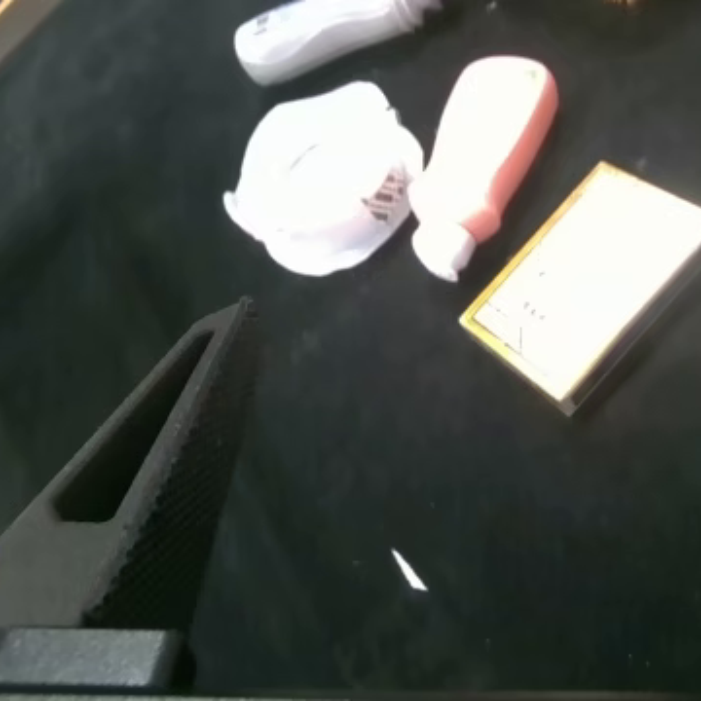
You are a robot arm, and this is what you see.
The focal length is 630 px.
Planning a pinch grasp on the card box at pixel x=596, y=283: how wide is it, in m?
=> The true width of the card box at pixel x=596, y=283 is 0.065 meters.
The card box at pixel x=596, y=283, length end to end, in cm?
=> The longest visible dimension of the card box at pixel x=596, y=283 is 9.5 centimeters.
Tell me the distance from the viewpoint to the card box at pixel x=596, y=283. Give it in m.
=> In this image, the depth of the card box at pixel x=596, y=283 is roughly 0.255 meters.
